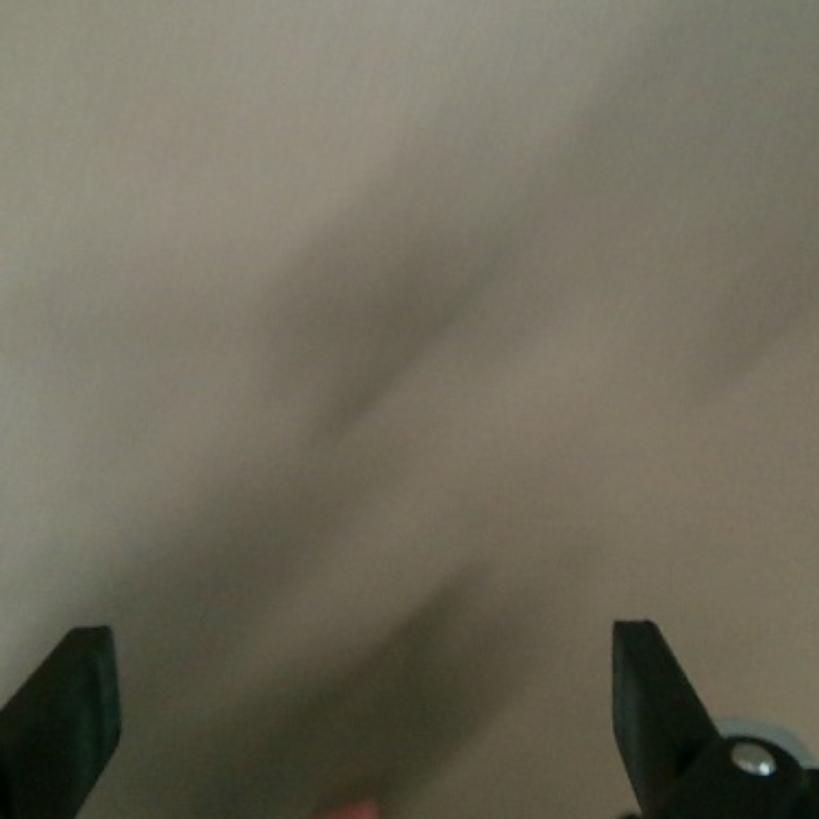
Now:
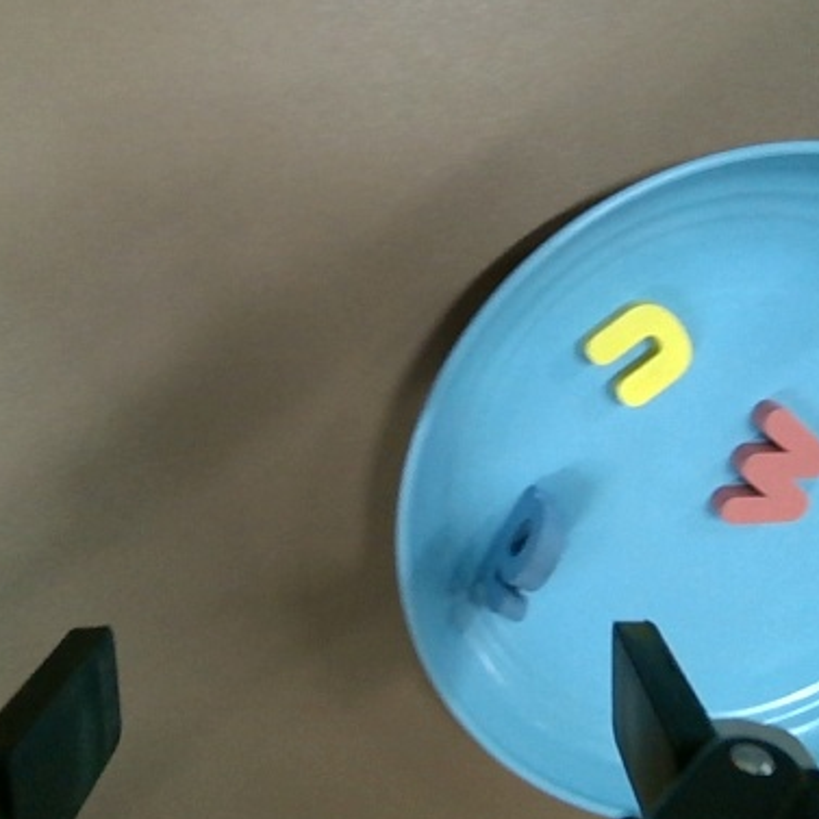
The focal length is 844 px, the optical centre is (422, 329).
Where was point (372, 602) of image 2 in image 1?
out of view
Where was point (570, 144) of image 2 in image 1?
out of view
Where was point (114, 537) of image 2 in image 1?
out of view
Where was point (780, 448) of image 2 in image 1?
out of view
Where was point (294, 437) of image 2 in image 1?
out of view
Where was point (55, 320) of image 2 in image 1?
out of view
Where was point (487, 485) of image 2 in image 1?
out of view
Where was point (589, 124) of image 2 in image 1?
out of view
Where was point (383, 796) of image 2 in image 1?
out of view
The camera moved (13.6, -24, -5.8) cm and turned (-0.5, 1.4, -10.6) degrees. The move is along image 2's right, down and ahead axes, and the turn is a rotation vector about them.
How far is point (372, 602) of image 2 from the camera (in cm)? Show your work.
Match in image 1: out of view, so can't triangulate
Depth by eye ≈ 24.3 cm
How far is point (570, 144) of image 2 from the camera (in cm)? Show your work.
Match in image 1: out of view, so can't triangulate
Depth by eye ≈ 21.4 cm
